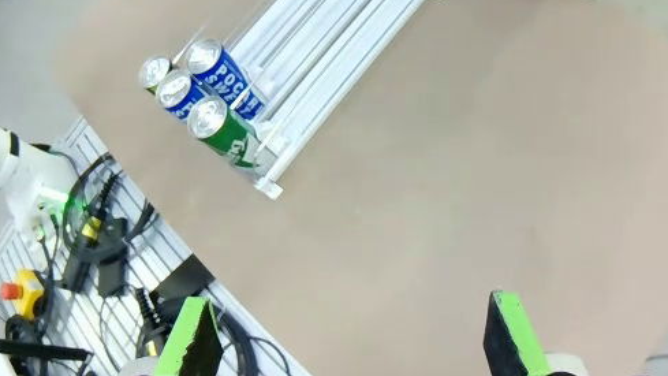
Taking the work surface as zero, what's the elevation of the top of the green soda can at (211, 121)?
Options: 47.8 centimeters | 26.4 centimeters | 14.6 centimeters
14.6 centimeters
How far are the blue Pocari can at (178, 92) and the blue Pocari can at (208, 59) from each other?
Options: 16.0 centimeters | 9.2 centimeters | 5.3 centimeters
5.3 centimeters
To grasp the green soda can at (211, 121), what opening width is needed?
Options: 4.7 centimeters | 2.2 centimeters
4.7 centimeters
